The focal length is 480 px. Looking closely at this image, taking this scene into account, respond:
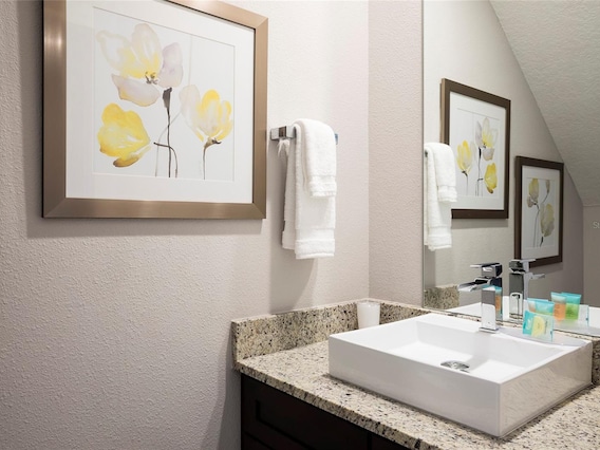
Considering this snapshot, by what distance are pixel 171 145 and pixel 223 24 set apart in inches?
16.0

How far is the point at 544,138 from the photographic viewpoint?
1.40 m

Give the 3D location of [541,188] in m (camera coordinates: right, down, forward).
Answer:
(0.70, -0.11, 1.40)

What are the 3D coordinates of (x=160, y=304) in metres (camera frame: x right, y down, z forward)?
(-0.38, 0.22, 1.30)

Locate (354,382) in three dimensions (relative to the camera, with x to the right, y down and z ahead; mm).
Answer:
(139, 403, 1225)

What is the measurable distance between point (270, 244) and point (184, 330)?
0.38 meters

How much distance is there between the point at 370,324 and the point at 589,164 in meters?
0.82

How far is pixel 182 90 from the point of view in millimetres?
1327

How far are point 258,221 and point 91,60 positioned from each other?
2.12ft

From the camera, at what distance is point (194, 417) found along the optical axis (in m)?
1.37

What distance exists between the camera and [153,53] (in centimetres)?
127

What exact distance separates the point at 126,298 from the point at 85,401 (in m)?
0.27

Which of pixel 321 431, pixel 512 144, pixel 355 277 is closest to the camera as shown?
pixel 321 431

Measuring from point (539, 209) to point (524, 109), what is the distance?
302mm

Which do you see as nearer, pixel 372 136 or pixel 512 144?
pixel 512 144

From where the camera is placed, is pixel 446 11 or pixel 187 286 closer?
pixel 187 286

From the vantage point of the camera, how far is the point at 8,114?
42.0 inches

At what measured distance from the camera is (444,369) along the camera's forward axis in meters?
1.02

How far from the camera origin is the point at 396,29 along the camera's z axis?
1748 mm

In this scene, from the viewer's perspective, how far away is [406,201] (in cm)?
172

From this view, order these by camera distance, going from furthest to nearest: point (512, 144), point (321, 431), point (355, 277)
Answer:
point (355, 277) > point (512, 144) > point (321, 431)

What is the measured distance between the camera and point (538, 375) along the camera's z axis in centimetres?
104
